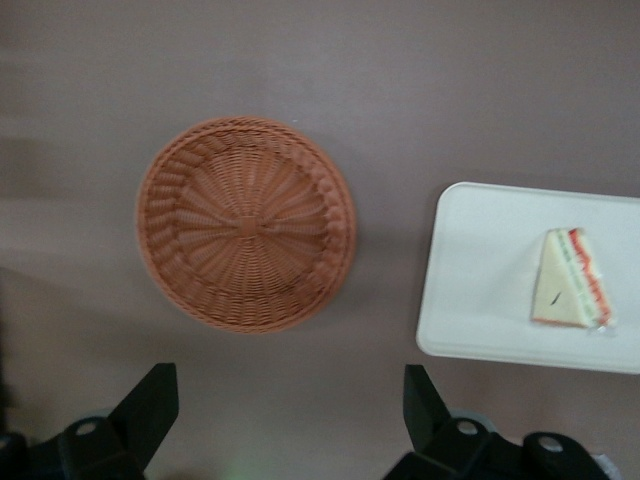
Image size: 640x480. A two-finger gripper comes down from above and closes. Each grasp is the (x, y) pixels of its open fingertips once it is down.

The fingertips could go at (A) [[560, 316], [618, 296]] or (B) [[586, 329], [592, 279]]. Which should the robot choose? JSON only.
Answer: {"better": "A", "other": "slips"}

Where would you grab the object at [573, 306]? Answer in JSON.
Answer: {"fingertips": [[564, 311], [614, 296]]}

